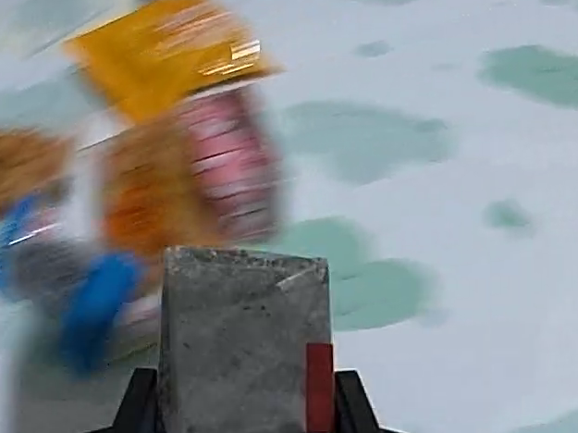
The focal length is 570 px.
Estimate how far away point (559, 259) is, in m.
0.177
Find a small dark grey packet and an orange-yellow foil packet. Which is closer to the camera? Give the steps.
Small dark grey packet: at (240, 314), depth ≈ 10.8 cm
Orange-yellow foil packet: at (173, 46), depth ≈ 23.6 cm
Depths: 10.8 < 23.6
Closer to the camera: small dark grey packet
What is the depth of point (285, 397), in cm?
9.8
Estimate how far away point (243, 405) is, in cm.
9.7
